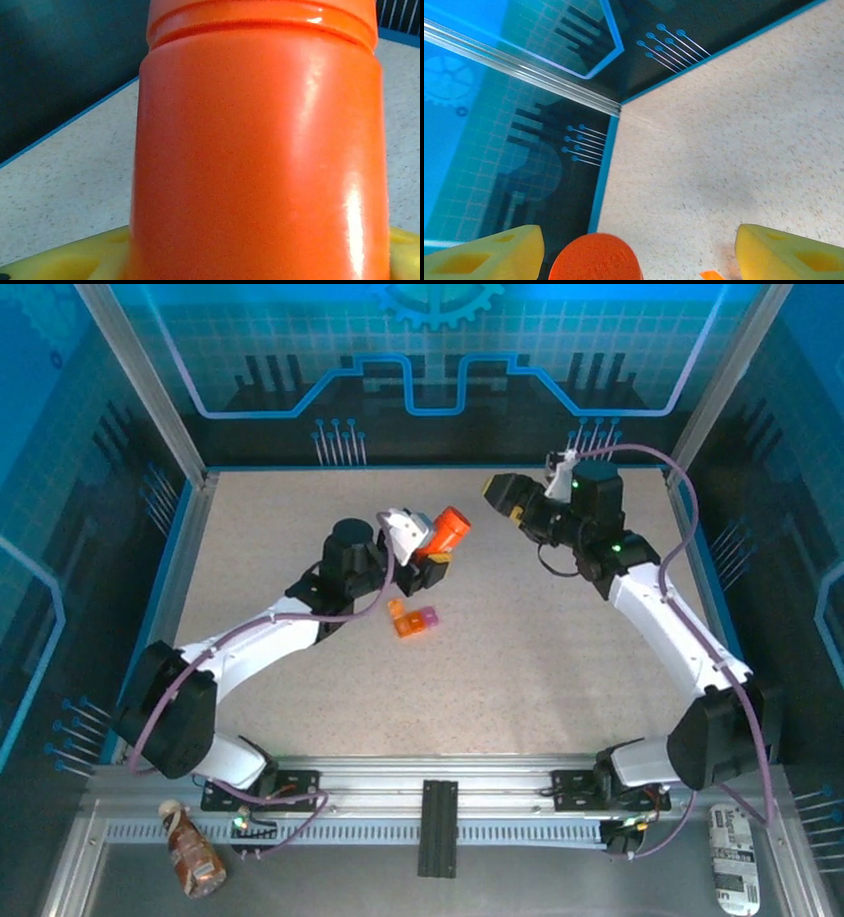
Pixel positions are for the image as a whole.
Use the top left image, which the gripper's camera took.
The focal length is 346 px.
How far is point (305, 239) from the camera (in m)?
0.05
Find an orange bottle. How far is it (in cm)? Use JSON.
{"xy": [260, 150], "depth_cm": 5.2}
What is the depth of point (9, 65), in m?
0.43
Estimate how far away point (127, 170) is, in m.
0.43
